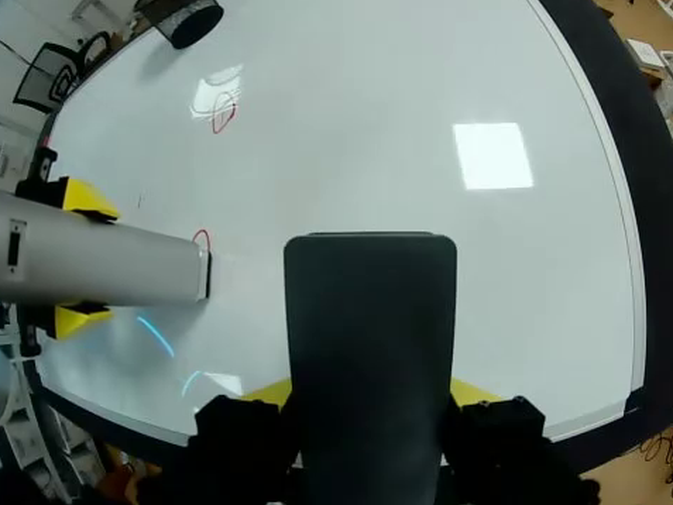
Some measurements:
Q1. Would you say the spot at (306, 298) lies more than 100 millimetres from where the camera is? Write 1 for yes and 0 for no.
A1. 0

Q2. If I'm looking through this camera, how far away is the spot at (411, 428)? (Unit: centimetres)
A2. 8 centimetres, roughly.

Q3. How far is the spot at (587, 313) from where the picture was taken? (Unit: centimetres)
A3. The spot at (587, 313) sits about 16 centimetres away.

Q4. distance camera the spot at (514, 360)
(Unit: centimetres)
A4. The camera is 17 centimetres from the spot at (514, 360).

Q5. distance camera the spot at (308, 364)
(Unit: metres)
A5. 0.08 metres, roughly.

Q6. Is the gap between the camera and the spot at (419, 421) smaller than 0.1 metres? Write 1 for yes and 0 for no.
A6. 1

